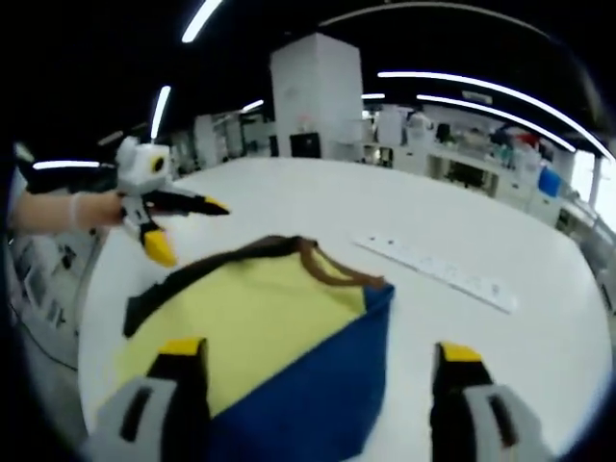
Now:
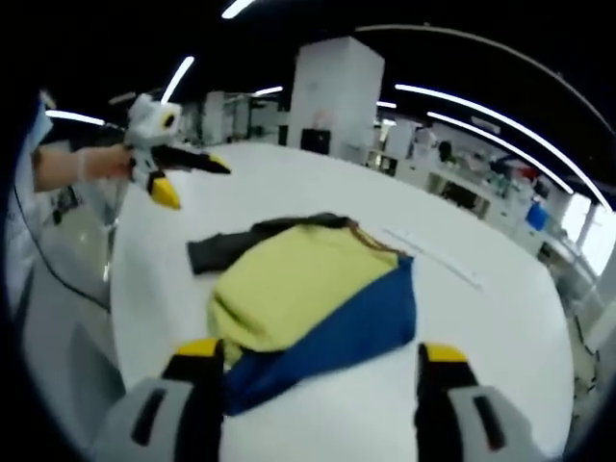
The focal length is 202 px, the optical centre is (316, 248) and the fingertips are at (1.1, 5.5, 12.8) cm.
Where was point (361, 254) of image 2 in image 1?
[312, 294]
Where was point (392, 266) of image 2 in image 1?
[356, 311]
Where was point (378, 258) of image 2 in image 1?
[336, 298]
